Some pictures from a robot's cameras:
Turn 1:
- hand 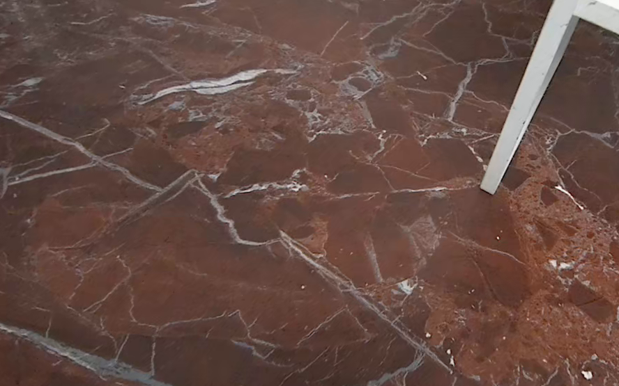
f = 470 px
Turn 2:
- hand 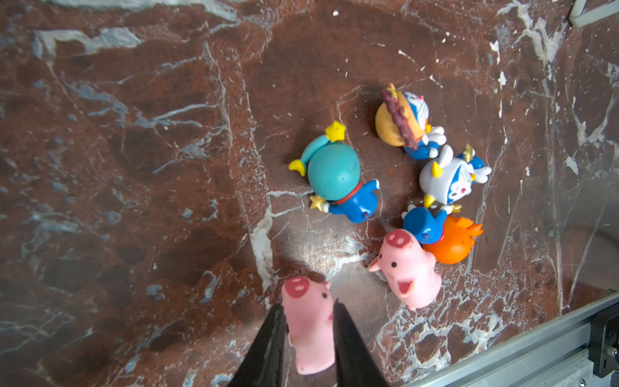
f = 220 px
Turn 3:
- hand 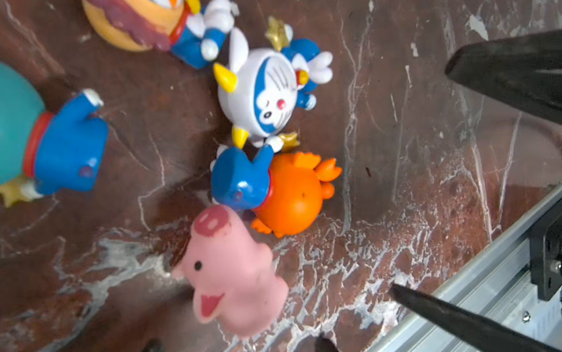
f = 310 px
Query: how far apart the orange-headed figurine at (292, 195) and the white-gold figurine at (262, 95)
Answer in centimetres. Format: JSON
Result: {"result_cm": 3.6}
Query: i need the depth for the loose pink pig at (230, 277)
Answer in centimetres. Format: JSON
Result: {"result_cm": 9.7}
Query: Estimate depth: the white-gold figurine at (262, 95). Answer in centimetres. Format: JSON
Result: {"result_cm": 10.3}
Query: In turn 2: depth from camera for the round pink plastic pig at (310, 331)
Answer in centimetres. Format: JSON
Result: {"result_cm": 10.4}
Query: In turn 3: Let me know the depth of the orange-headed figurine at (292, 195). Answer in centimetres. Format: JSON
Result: {"result_cm": 11.6}
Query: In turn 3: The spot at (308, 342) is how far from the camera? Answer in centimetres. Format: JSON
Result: {"result_cm": 16.1}
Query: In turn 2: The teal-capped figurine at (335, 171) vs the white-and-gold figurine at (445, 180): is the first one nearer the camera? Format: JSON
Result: {"result": true}
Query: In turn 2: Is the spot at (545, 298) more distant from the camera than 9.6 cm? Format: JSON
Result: {"result": true}
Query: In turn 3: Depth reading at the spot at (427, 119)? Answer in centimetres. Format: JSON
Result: {"result_cm": 20.6}
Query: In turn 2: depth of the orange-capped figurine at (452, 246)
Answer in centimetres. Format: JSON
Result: {"result_cm": 13.7}
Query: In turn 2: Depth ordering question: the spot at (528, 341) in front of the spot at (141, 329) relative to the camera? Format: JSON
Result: {"result": false}
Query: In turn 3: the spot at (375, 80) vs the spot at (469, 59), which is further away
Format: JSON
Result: {"result": "spot at (375, 80)"}
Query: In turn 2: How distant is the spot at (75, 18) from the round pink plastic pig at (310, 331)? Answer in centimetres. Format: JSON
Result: {"result_cm": 16.2}
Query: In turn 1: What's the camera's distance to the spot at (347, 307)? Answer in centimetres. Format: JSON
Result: {"result_cm": 29.9}
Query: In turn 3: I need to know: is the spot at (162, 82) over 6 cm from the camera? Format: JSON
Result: {"result": true}
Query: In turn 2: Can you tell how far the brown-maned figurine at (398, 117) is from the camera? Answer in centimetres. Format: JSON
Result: {"result_cm": 11.1}
